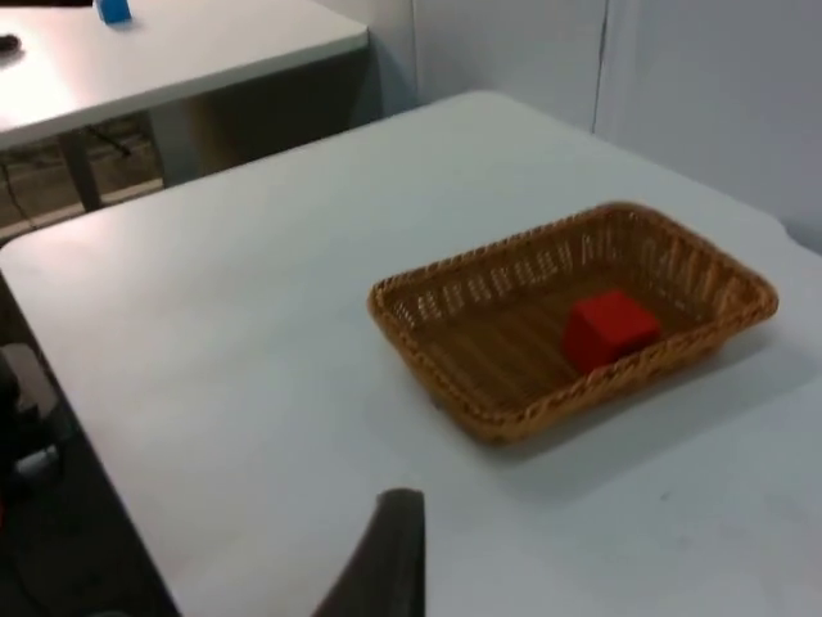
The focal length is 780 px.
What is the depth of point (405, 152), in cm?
97.5
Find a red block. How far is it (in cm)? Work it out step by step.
Position in the image: (609, 327)
Edges: (562, 346), (644, 309)
Span in pixels = √((644 − 562)² + (346 − 309)²) = 90 px
Actual span ≈ 7.0 cm
Depth = focal length × actual span / span in pixels = 780 × 7.0 / 90 = 60.7 cm
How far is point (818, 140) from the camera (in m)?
0.749
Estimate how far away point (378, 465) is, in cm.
57.6
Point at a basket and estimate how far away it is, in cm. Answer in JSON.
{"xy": [475, 320], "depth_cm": 68.1}
